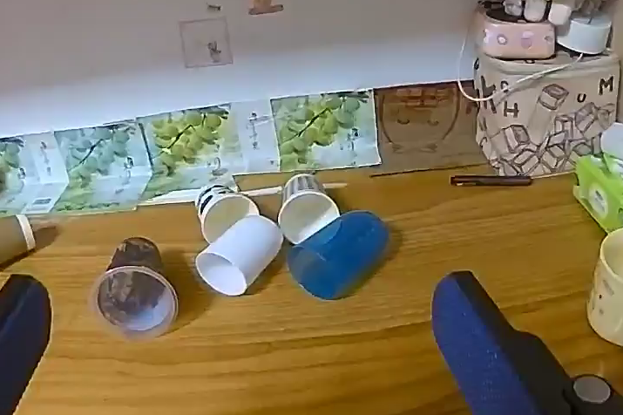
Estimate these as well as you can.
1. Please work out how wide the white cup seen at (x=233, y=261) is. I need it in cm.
6.1 cm
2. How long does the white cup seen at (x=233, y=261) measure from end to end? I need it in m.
0.103 m
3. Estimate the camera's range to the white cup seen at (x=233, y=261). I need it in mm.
553 mm
